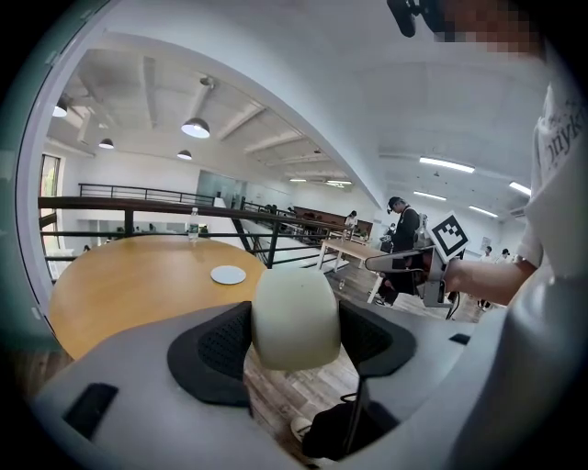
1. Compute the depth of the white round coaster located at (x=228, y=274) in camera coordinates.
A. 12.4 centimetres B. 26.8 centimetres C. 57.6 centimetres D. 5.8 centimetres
C. 57.6 centimetres
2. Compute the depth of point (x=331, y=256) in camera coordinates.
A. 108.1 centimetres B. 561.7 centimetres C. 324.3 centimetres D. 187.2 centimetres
C. 324.3 centimetres
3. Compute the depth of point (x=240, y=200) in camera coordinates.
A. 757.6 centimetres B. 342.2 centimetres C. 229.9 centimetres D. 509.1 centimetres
A. 757.6 centimetres
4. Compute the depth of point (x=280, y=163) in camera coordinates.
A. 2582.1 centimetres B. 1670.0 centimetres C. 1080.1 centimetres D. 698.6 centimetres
D. 698.6 centimetres
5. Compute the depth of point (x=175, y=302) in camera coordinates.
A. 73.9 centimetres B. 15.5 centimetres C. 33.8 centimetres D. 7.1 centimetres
C. 33.8 centimetres
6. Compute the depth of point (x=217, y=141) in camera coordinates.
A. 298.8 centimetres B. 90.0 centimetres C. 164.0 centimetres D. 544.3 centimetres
D. 544.3 centimetres
